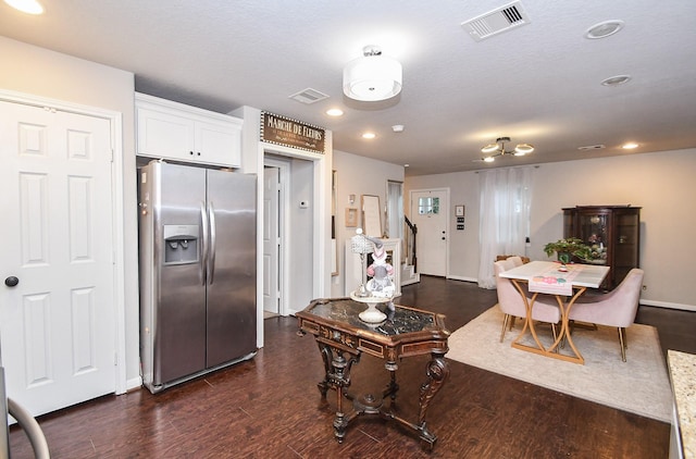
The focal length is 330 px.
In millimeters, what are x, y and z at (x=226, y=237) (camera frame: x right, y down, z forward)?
(-1093, 73, 2961)

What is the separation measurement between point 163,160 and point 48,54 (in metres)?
0.97

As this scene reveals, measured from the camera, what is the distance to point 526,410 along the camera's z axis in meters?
2.45

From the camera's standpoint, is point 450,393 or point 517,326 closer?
point 450,393

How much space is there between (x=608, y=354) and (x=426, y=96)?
10.7 feet

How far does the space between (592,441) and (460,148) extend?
4.00m

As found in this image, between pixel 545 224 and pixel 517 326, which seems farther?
pixel 545 224

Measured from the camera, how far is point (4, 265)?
7.02 feet

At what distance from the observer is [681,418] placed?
849mm

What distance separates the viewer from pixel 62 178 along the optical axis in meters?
2.32

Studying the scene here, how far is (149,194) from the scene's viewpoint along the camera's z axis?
2617mm

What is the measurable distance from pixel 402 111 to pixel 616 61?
172 cm

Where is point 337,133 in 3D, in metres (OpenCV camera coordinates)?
(-0.13, -1.25, 4.27)

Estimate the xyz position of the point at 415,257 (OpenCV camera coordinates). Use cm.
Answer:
(152, 62, 733)

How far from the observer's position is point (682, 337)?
396cm

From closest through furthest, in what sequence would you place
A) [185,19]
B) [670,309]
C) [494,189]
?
[185,19] → [670,309] → [494,189]

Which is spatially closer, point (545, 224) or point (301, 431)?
point (301, 431)

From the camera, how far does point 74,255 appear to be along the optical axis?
2.39 metres

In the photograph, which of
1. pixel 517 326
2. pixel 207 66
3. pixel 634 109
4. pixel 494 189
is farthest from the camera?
pixel 494 189

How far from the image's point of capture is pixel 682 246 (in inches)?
203

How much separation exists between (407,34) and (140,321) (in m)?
3.02

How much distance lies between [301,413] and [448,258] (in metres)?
6.01

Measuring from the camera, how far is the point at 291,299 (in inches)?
186
